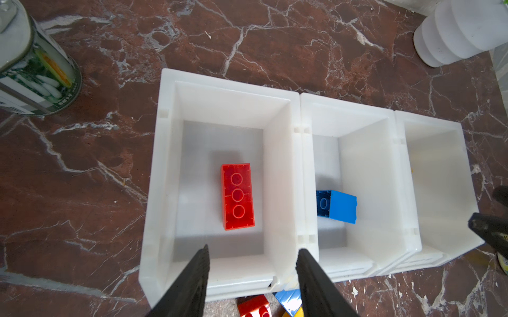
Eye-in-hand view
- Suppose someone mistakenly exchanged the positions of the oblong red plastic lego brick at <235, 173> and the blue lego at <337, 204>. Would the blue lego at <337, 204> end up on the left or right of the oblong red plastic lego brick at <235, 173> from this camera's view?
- left
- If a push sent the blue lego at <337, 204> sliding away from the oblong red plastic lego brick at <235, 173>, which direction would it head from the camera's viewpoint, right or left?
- right
